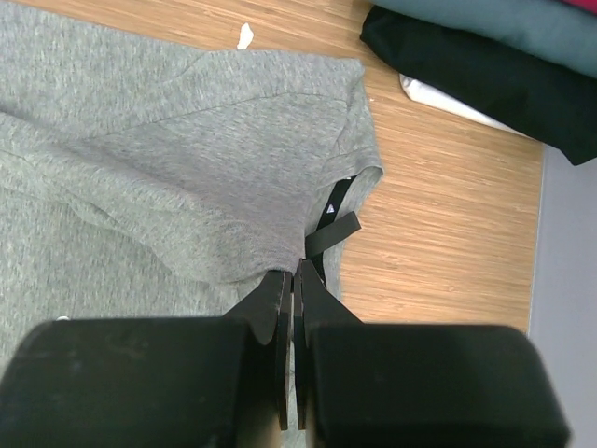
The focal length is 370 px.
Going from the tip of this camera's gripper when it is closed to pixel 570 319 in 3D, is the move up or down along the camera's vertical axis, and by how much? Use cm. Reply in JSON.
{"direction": "down", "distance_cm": 7.4}

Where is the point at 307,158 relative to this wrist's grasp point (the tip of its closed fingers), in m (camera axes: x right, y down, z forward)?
(0.009, -0.070, 0.144)

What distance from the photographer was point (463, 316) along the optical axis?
1.062 ft

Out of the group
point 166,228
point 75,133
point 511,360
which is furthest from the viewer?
point 75,133

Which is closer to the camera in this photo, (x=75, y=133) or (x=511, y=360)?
(x=511, y=360)

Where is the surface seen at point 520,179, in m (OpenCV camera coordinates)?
(0.211, -0.042, 0.347)

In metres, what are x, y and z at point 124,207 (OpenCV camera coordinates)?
(-0.108, -0.010, 0.223)

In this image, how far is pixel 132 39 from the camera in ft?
0.885

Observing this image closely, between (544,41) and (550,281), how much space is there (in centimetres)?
21.4

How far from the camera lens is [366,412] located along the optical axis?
30 mm

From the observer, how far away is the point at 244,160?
286 millimetres

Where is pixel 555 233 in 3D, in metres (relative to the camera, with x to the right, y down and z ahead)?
(0.249, 0.010, 0.352)

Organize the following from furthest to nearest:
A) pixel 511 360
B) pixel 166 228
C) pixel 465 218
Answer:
pixel 465 218, pixel 166 228, pixel 511 360

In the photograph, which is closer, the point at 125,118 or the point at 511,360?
the point at 511,360

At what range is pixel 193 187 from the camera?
0.263 m

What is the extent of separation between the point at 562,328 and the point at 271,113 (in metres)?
0.335

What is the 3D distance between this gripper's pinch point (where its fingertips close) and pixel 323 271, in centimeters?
14.2

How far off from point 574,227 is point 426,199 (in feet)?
0.539

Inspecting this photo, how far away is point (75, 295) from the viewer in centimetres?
25.3

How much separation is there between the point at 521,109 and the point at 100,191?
0.321 meters

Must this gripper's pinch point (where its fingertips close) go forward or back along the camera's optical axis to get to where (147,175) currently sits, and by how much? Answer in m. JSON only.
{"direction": "forward", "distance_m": 0.085}

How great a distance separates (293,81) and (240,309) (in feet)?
0.804

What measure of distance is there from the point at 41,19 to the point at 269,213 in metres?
0.213

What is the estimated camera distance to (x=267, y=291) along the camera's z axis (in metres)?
0.105

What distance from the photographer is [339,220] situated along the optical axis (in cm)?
29.3

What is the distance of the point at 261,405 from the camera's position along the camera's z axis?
58mm

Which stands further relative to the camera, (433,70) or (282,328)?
(433,70)
